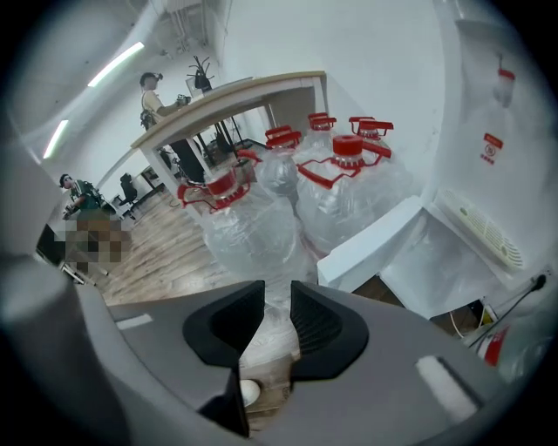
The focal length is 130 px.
| range to pixel (x=321, y=127) | 538 mm |
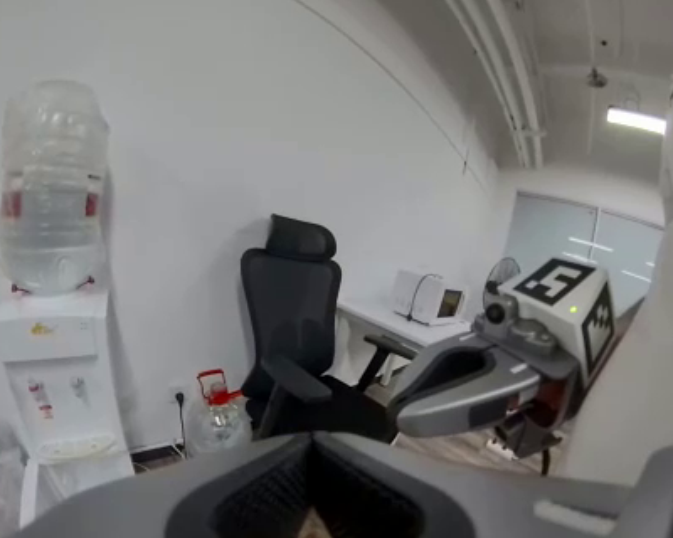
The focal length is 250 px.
| range to pixel (x=508, y=155) | 3224 mm |
